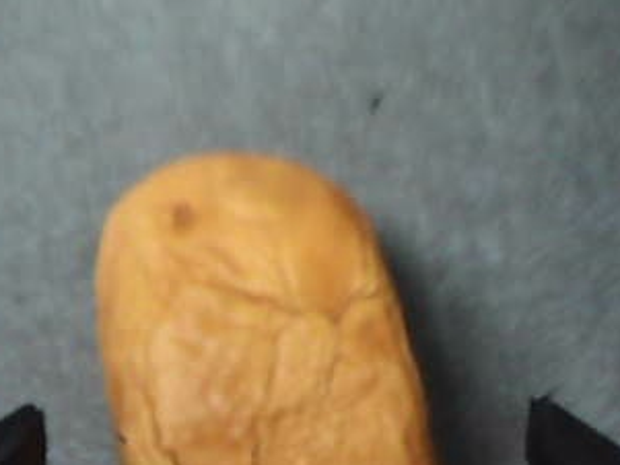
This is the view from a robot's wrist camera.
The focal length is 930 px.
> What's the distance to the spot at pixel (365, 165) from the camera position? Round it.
The z-distance from the camera to the spot at pixel (365, 165) is 8 inches.
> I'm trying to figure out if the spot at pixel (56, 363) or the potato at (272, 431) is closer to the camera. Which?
Checking the spot at pixel (56, 363) against the potato at (272, 431), the one with less depth is the potato at (272, 431).
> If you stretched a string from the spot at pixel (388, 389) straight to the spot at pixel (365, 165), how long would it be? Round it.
Going straight from the spot at pixel (388, 389) to the spot at pixel (365, 165) covers 3 inches.
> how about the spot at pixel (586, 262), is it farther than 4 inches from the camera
Yes
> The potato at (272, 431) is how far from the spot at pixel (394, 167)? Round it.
The estimated distance from the potato at (272, 431) to the spot at pixel (394, 167) is 3 inches.
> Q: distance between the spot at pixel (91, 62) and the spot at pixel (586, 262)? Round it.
The actual distance between the spot at pixel (91, 62) and the spot at pixel (586, 262) is close to 4 inches.
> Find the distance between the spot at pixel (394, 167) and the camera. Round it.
From the lens, the spot at pixel (394, 167) is about 8 inches away.
